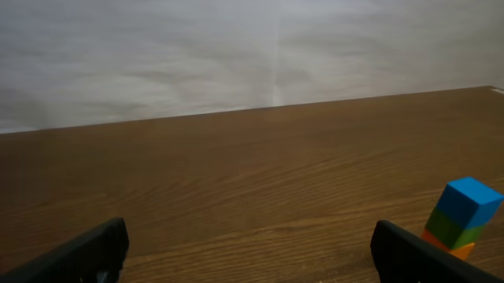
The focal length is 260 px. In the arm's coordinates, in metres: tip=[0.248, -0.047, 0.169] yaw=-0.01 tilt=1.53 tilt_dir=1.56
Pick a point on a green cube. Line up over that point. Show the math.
Green cube: pixel (450, 227)
Going straight down, the gripper lands: below the image
Error right in the image: about 0.178 m
Error up in the image: about 0.097 m
Image right, in the arm's axes = (cos(yaw), sin(yaw)) = (cos(-0.01), sin(-0.01)) = (1.000, -0.010)
Image up, in the arm's axes = (-sin(yaw), cos(yaw)) = (0.010, 1.000)
Move = error right * image right + error up * image up = 0.178 * (1.000, -0.010) + 0.097 * (0.010, 1.000) = (0.179, 0.095) m
New position = tip + move = (0.248, -0.047) + (0.179, 0.095) = (0.427, 0.048) m
Length of the move = sqrt(0.179^2 + 0.095^2) = 0.203 m
Lined up before moving (within 0.02 m)? 0.203 >= 0.02, so no
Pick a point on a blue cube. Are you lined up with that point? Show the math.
Blue cube: pixel (470, 203)
Going straight down, the gripper lands: below the image
Error right in the image: about 0.180 m
Error up in the image: about 0.094 m
Image right, in the arm's axes = (cos(yaw), sin(yaw)) = (cos(-0.01), sin(-0.01)) = (1.000, -0.010)
Image up, in the arm's axes = (-sin(yaw), cos(yaw)) = (0.010, 1.000)
Move = error right * image right + error up * image up = 0.180 * (1.000, -0.010) + 0.094 * (0.010, 1.000) = (0.181, 0.092) m
New position = tip + move = (0.248, -0.047) + (0.181, 0.092) = (0.429, 0.045) m
Length of the move = sqrt(0.181^2 + 0.092^2) = 0.203 m
Lined up (within 0.02 m)? 0.203 >= 0.02, so no
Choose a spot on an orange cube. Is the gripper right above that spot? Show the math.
Orange cube: pixel (464, 249)
Going straight down, the gripper lands: below the image
Error right in the image: about 0.198 m
Error up in the image: about 0.095 m
Image right, in the arm's axes = (cos(yaw), sin(yaw)) = (cos(-0.01), sin(-0.01)) = (1.000, -0.010)
Image up, in the arm's axes = (-sin(yaw), cos(yaw)) = (0.010, 1.000)
Move = error right * image right + error up * image up = 0.198 * (1.000, -0.010) + 0.095 * (0.010, 1.000) = (0.199, 0.093) m
New position = tip + move = (0.248, -0.047) + (0.199, 0.093) = (0.447, 0.046) m
Length of the move = sqrt(0.199^2 + 0.093^2) = 0.220 m
Lined up (within 0.02 m)? 0.220 >= 0.02, so no
